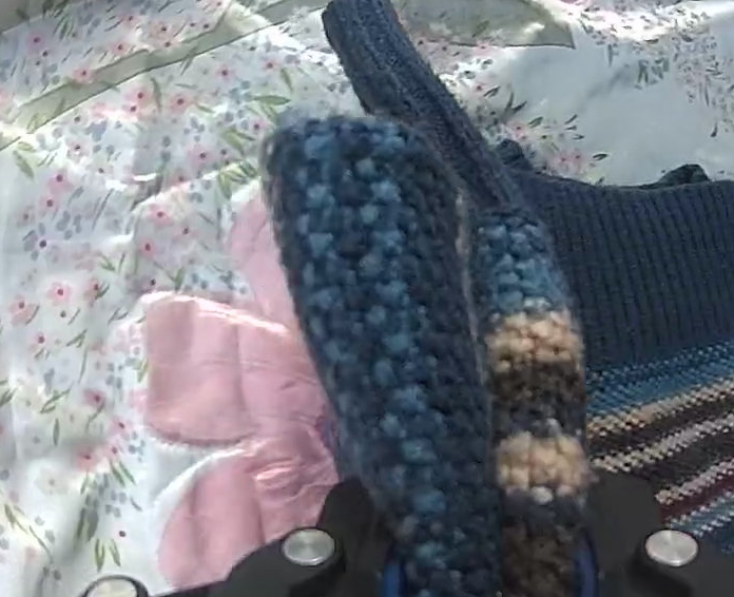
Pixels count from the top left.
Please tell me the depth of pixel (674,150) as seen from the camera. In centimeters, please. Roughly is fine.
The camera is 32 centimeters from pixel (674,150).
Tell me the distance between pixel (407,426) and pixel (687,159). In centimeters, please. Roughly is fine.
31 centimeters or so.
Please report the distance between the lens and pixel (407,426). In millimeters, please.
88 millimeters or so.
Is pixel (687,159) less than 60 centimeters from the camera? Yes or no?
yes
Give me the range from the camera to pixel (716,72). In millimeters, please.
Close to 338 millimeters.
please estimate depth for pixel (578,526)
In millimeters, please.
Its depth is about 88 millimeters.
